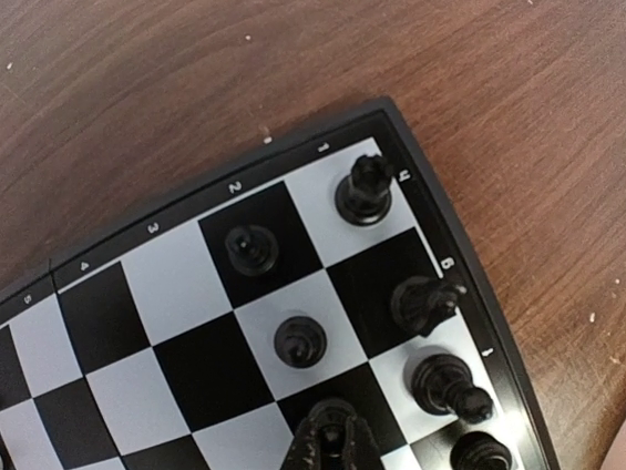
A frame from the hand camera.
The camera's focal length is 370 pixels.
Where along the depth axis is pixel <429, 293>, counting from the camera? 9.3 cm from the camera.
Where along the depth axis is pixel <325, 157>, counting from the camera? 12.1 cm from the camera.
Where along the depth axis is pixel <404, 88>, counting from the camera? 14.2 cm from the camera.
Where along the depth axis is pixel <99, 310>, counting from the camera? 11.5 cm from the camera.
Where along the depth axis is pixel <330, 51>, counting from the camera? 14.6 cm from the camera.
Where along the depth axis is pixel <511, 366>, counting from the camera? 10.6 cm from the camera.
